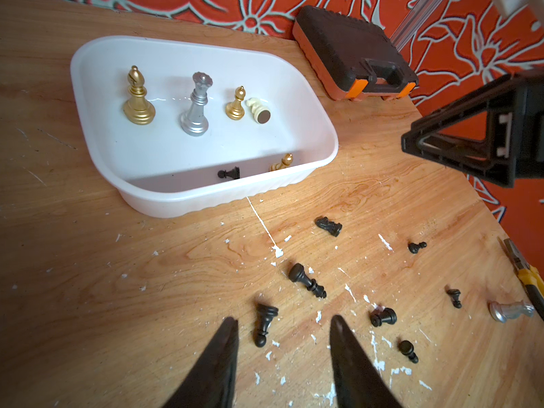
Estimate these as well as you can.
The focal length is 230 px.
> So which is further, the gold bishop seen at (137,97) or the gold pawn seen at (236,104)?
Given the gold bishop seen at (137,97) and the gold pawn seen at (236,104), the farther one from the lens is the gold pawn.
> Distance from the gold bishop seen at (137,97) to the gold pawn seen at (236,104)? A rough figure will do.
A string stretched from the gold pawn seen at (236,104) to the gold bishop seen at (137,97) would measure 4 inches.
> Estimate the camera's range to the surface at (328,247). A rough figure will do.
Along the camera's viewing axis, the surface at (328,247) is 11 inches out.
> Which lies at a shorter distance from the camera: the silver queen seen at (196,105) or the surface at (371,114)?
Between the silver queen seen at (196,105) and the surface at (371,114), the lens is nearest to the silver queen seen at (196,105).
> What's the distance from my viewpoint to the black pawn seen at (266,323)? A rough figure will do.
In this image, the depth of the black pawn seen at (266,323) is roughly 8 inches.
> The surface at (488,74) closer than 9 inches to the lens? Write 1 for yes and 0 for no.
0
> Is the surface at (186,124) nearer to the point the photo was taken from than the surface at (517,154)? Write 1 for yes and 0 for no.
0
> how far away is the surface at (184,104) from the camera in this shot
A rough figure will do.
The picture puts the surface at (184,104) at a depth of 11 inches.
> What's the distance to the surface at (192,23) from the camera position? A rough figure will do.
Seen from the camera, the surface at (192,23) lies at a depth of 15 inches.
